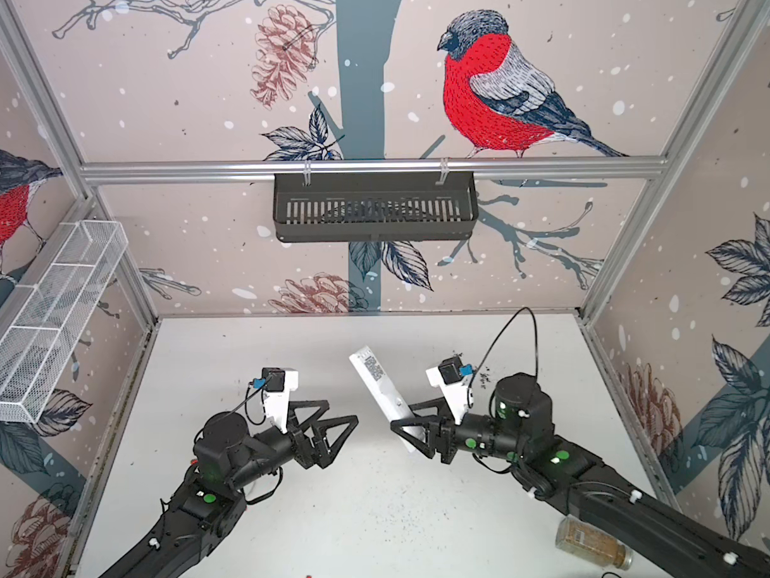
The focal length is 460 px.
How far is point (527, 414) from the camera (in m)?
0.586
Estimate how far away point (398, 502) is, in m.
0.911
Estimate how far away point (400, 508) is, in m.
0.903
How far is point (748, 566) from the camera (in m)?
0.432
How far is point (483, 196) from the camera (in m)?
1.039
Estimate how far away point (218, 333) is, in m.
1.230
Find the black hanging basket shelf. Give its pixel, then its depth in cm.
(308, 207), 97.7 cm
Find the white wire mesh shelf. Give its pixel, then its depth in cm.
(66, 282), 88.3 cm
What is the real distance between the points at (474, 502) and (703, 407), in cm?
45.9
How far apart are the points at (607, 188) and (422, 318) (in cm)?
52.6
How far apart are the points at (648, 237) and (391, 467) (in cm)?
77.2
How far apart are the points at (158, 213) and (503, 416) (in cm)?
88.4
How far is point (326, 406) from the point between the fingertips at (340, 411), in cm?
5.0
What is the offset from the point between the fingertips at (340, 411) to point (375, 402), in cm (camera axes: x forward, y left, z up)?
-0.6, -5.5, 1.5
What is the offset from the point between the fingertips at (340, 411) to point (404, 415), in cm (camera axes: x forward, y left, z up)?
0.0, -10.2, -0.7
